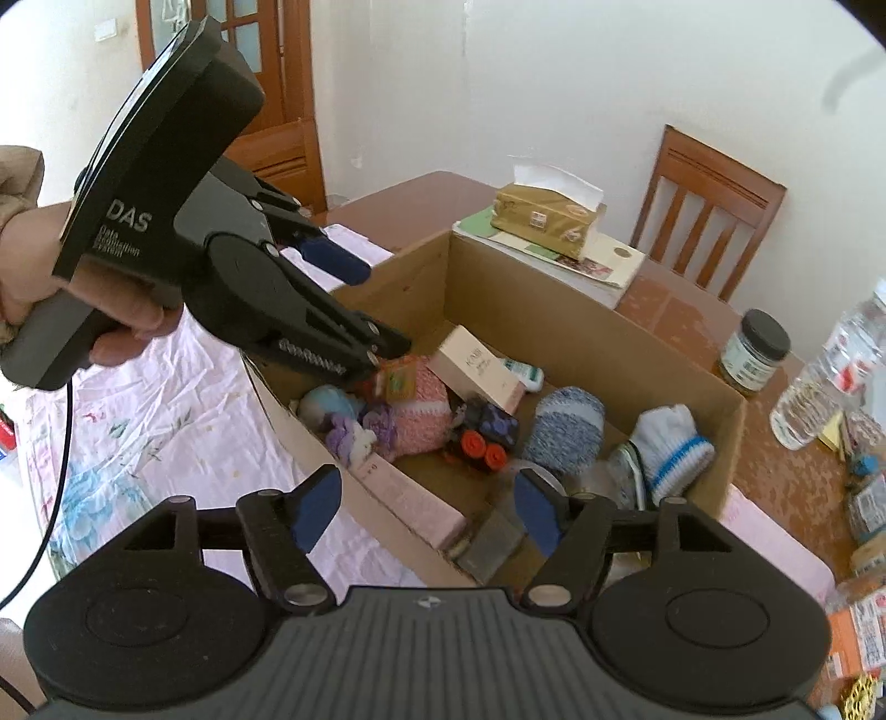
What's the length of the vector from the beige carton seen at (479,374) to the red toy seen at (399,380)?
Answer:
around 6.2 centimeters
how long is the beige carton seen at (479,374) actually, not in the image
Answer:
around 7.8 centimeters
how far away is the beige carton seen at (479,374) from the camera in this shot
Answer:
around 32.0 centimeters
